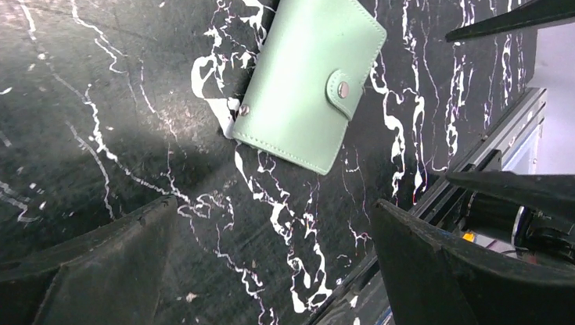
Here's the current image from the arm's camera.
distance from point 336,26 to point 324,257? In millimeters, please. 171
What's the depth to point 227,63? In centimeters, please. 17.8
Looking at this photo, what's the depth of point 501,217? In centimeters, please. 39.5
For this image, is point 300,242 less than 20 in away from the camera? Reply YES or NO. YES
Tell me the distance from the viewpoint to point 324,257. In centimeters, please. 27.0
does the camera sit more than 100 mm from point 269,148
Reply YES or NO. YES
